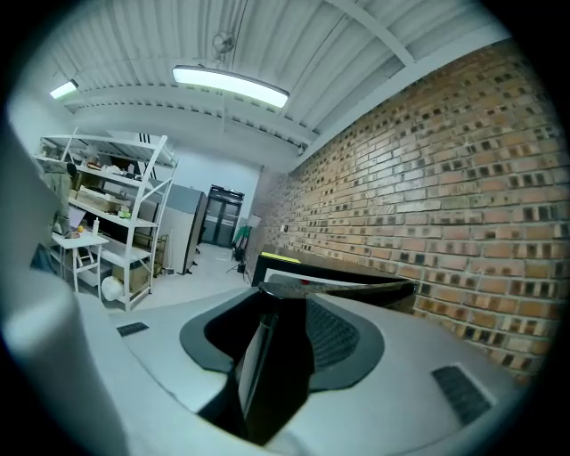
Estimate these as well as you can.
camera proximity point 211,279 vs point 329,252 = Point 329,252
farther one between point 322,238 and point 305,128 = Point 305,128
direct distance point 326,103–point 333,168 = 0.94 m
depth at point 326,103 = 1.30 m
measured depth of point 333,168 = 1.23 m
